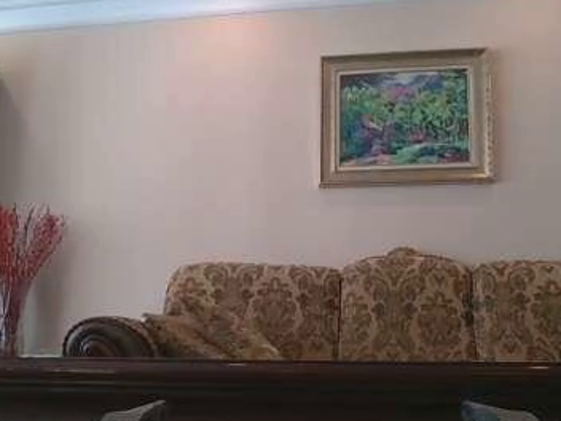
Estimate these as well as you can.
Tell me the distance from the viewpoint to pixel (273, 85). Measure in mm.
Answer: 3123 mm
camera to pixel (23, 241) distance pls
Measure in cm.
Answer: 301.2 cm
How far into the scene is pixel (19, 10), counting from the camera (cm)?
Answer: 347.5 cm
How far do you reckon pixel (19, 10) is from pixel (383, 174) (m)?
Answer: 2.163 m
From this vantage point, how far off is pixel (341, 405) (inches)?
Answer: 26.0 in
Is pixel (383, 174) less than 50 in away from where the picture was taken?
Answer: No
